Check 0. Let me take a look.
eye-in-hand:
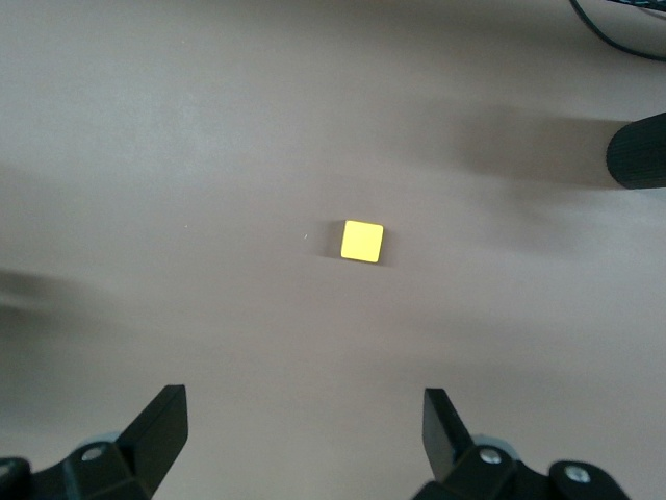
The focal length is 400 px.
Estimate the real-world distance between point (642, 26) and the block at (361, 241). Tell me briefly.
Looks like 49.3cm.
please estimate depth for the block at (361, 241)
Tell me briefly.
Roughly 53.7cm from the viewpoint.
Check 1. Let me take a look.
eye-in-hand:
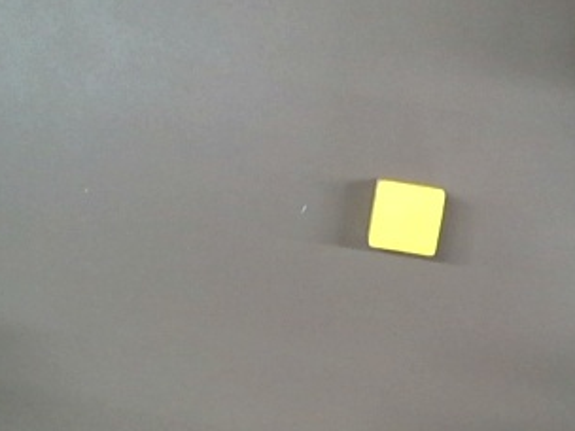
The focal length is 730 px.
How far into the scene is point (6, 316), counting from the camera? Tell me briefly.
Somewhere near 61.7cm.
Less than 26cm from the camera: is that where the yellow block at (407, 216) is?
No.
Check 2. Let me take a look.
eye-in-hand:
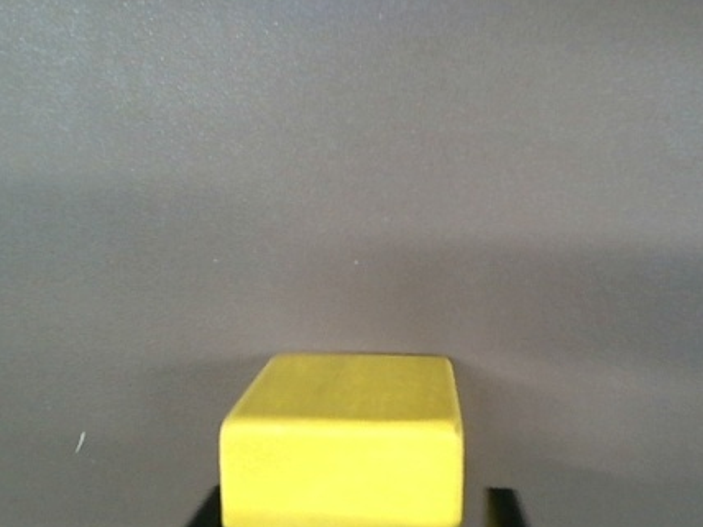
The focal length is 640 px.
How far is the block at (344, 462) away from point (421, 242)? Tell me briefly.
Roughly 6.5cm in a straight line.
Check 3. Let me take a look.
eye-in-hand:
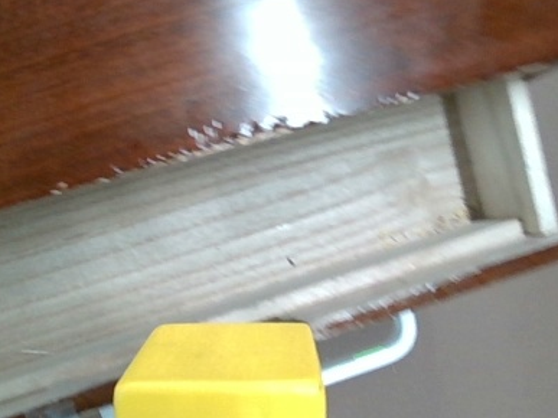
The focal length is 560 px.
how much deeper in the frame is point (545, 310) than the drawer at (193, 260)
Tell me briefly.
Roughly 17.6cm.
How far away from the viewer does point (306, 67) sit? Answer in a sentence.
Point (306, 67) sits about 22.7cm away.
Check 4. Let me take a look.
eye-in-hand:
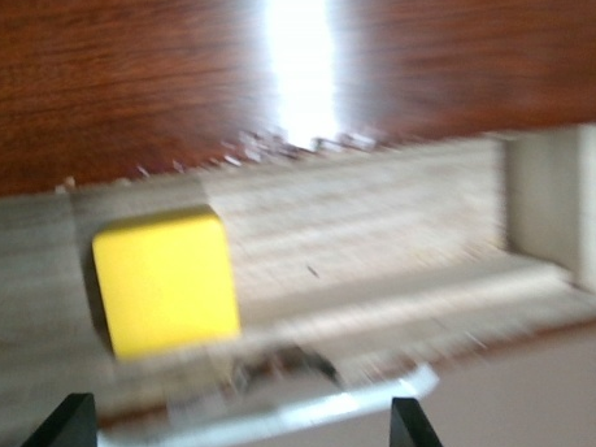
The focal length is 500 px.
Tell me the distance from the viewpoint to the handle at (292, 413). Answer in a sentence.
It's roughly 19.0cm from the lens.
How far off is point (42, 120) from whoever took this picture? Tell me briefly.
13.9cm, roughly.
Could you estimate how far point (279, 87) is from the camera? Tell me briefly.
About 15.4cm from the camera.
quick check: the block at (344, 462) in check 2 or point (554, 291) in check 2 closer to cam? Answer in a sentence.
That's the block at (344, 462) in check 2.
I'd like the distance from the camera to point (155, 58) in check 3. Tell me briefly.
Around 21.8cm.
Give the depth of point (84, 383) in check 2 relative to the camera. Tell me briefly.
Maybe 18.4cm.
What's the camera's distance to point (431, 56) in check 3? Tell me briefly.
23.7cm from the camera.
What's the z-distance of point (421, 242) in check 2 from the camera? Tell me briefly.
About 17.0cm from the camera.
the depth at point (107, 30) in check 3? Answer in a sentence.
The camera is 21.5cm from point (107, 30) in check 3.
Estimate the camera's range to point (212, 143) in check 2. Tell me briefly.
Depth: 17.2cm.
